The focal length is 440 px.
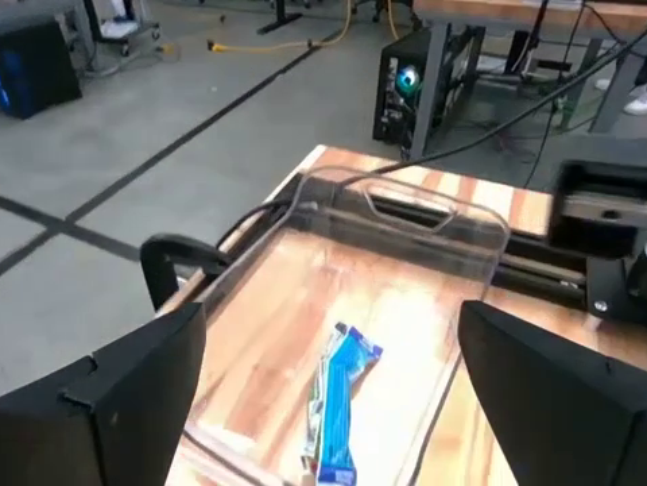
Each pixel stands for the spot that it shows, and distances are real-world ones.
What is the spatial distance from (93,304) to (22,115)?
1.95m

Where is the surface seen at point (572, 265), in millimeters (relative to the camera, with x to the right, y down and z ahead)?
(227, 21, 413)

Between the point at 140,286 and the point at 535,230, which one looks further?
the point at 140,286

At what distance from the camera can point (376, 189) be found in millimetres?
495

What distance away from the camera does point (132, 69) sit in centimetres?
337.6

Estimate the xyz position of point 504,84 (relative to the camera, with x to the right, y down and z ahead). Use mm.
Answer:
(919, -806, 2279)

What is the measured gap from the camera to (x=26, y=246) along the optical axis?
1.75m

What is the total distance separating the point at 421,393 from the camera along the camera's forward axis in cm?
32.7

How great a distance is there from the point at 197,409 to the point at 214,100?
2868 mm

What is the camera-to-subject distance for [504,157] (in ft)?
6.20

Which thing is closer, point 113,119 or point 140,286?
point 140,286

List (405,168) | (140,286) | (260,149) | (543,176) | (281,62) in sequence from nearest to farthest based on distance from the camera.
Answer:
(405,168) → (140,286) → (543,176) → (260,149) → (281,62)

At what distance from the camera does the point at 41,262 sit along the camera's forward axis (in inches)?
65.84

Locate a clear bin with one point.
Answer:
(409, 215)

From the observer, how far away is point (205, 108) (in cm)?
278.0

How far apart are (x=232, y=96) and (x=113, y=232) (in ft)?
4.88

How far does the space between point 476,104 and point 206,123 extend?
1.52 metres

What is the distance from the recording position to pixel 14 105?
2640 millimetres
